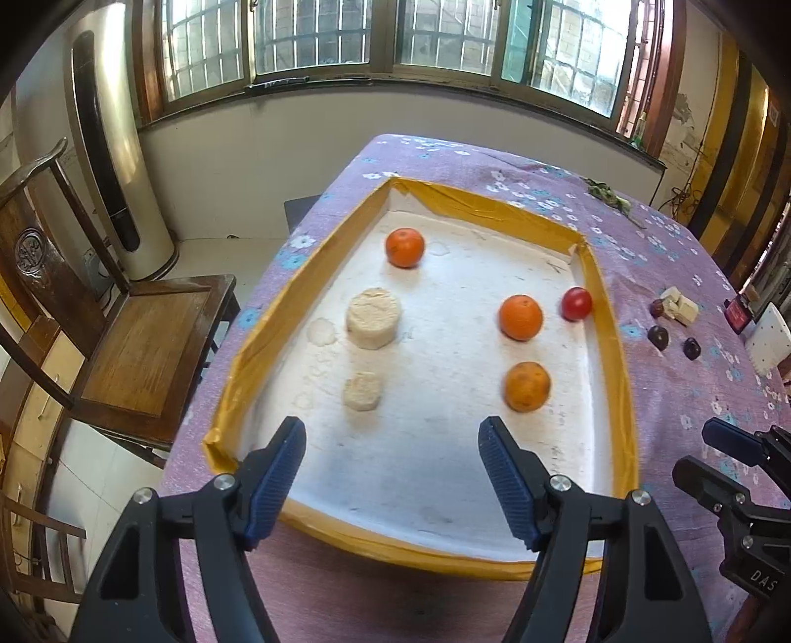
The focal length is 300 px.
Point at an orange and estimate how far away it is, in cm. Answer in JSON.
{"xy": [405, 244], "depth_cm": 24.0}
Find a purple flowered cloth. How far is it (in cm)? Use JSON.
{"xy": [534, 186], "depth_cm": 44.4}
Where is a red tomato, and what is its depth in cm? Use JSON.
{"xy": [575, 304], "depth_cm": 22.5}
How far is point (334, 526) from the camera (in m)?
0.110
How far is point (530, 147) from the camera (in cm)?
99.3
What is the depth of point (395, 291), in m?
0.240
